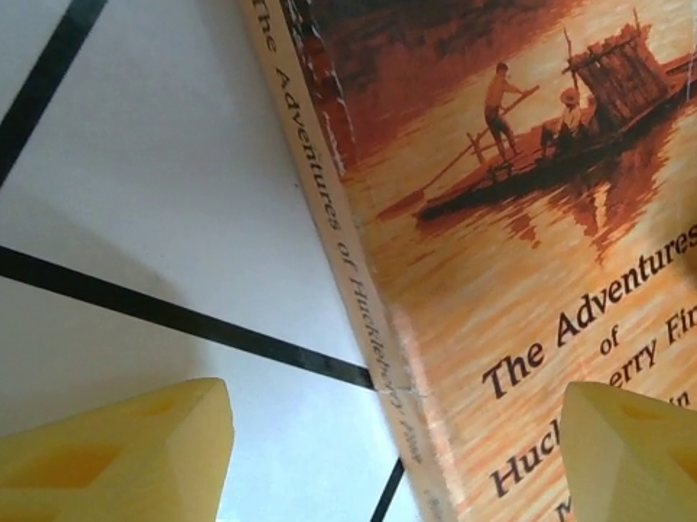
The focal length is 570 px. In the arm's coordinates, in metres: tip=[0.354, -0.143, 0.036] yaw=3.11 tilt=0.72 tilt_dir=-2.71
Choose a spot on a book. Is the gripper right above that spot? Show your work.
Book: at (499, 35)
Where the gripper would land: (315, 352)
Error right in the image ≈ 0.025 m
Error up in the image ≈ 0.061 m
Image right, in the arm's axes = (cos(yaw), sin(yaw)) = (cos(3.11), sin(3.11)) = (-1.000, 0.032)
Image up, in the arm's axes = (-sin(yaw), cos(yaw)) = (-0.032, -1.000)
Move = error right × image right + error up × image up = 0.025 × (-1.000, 0.032) + 0.061 × (-0.032, -1.000) = (-0.027, -0.060) m
Goal = tip + move = (0.354, -0.143) + (-0.027, -0.060) = (0.327, -0.203) m
Length of the move = √((-0.027)² + (-0.060)²) = 0.066 m
Lined up (within 0.02 m)? 0.066 ≥ 0.02, so no
